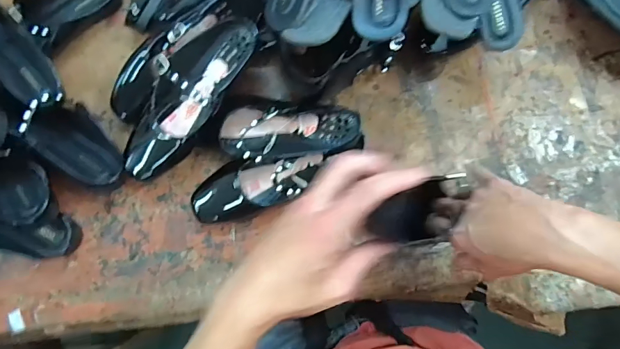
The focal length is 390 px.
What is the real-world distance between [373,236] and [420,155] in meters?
0.23

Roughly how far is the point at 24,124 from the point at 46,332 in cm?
26.7

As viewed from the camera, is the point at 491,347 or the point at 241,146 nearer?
the point at 241,146

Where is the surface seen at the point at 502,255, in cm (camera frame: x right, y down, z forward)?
(17.4, 7.3, 35.1)

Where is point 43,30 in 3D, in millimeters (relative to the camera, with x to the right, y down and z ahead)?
(-349, -188, 507)

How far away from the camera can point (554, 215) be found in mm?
324

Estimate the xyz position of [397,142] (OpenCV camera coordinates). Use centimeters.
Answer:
(11.7, -4.2, 52.0)

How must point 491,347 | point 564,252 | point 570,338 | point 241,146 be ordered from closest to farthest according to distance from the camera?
1. point 564,252
2. point 241,146
3. point 570,338
4. point 491,347

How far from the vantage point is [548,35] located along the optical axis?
0.53 meters

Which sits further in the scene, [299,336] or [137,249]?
[299,336]

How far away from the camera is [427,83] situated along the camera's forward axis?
537 mm

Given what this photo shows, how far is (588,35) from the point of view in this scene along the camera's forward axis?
20.60 inches

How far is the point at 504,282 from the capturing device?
0.48 m

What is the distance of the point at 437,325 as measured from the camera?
57.1cm

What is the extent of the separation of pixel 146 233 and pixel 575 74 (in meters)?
0.61

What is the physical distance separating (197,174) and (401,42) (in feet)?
1.03

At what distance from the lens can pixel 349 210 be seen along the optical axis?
28.6 centimetres

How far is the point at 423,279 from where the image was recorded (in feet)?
1.61

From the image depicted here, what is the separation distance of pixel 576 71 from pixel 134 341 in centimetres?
106.0

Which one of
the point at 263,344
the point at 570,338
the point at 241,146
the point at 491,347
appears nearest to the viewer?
the point at 241,146

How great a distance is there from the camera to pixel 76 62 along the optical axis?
0.54m

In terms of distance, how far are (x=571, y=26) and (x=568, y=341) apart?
104.7 centimetres
